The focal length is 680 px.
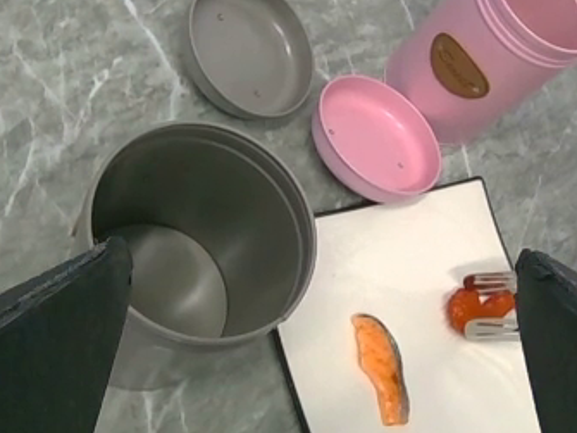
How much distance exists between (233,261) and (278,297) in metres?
0.094

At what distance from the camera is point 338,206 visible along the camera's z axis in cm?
51.8

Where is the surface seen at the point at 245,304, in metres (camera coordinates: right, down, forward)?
(-0.025, 0.052, 0.407)

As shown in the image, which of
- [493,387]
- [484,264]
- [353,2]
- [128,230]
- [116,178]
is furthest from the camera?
[353,2]

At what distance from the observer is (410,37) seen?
549 millimetres

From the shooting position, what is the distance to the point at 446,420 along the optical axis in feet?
1.564

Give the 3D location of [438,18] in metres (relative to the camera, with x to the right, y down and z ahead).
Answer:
(0.115, -0.152, 0.502)

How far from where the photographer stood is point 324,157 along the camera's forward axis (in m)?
0.493

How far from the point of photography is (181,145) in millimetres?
338

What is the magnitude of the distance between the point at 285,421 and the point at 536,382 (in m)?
0.336

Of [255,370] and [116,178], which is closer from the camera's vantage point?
[116,178]

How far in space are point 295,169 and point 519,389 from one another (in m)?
0.238

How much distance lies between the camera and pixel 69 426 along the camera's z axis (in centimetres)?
12.5

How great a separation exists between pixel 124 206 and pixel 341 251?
0.173 metres

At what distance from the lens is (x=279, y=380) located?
45.6 centimetres

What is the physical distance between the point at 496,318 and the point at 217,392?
0.680 feet

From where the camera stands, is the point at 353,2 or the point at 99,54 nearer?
the point at 99,54

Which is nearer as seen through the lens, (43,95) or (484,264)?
(43,95)

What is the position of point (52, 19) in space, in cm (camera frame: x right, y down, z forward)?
(-16.6, -13.9, 48.4)

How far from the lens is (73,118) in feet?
1.528

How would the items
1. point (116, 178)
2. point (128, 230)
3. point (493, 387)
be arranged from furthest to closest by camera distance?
point (493, 387) → point (128, 230) → point (116, 178)

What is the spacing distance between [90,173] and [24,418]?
36.6cm

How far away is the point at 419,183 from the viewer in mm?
527
